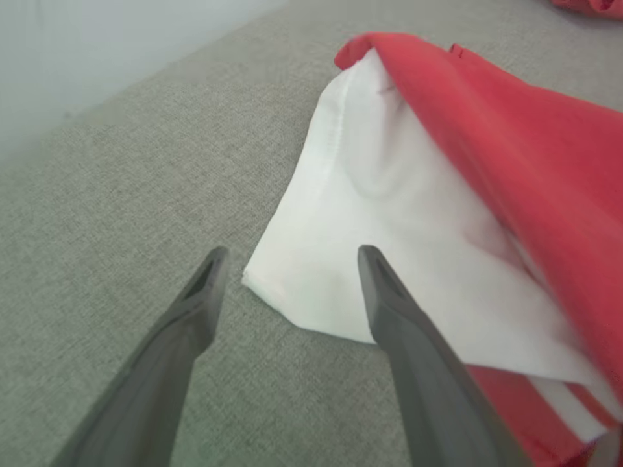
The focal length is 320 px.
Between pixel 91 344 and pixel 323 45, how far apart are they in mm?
247

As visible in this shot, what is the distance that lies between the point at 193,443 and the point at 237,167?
0.415 feet

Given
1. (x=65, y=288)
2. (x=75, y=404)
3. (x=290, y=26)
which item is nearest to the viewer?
(x=75, y=404)

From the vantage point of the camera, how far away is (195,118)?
0.187 meters

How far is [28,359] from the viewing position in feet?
0.345

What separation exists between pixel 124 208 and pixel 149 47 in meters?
0.282

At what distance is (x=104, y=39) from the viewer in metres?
0.296

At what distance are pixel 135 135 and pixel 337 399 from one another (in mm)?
173

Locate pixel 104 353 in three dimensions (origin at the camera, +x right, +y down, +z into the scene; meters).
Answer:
(-0.077, 0.045, 0.110)

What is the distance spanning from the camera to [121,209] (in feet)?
0.477

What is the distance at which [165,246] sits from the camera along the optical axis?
13.7 centimetres

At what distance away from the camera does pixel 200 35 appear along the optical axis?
0.374 meters

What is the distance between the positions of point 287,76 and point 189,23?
0.228 metres

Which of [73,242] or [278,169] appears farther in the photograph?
[278,169]

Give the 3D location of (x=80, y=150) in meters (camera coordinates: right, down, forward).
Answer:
(-0.129, -0.047, 0.167)

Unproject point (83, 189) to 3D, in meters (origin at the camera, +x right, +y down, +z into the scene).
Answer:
(-0.115, -0.022, 0.150)

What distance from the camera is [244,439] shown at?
102 millimetres

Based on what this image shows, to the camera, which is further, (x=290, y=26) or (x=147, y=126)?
(x=290, y=26)

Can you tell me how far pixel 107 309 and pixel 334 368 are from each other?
0.093 m

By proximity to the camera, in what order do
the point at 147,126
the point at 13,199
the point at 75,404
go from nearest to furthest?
the point at 75,404 < the point at 13,199 < the point at 147,126

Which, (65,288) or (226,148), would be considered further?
(226,148)

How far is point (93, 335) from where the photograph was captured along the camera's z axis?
0.370 feet

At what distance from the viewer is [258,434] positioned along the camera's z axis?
10.4 cm
